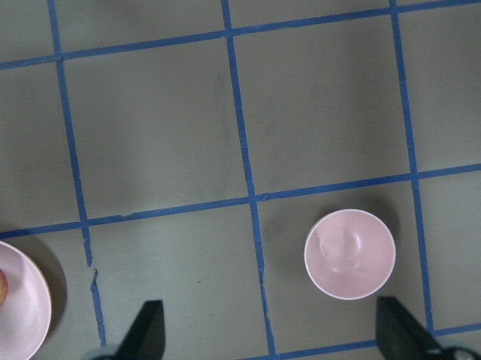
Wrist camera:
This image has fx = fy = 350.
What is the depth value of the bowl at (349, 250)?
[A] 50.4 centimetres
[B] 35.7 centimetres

A

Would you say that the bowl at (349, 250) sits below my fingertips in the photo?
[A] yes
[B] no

B

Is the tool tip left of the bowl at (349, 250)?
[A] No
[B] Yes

B

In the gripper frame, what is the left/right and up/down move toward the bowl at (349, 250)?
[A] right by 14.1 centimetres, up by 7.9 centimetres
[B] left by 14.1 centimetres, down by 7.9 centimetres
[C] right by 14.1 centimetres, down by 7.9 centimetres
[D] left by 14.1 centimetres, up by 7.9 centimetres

C

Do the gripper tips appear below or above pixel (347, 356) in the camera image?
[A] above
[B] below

A

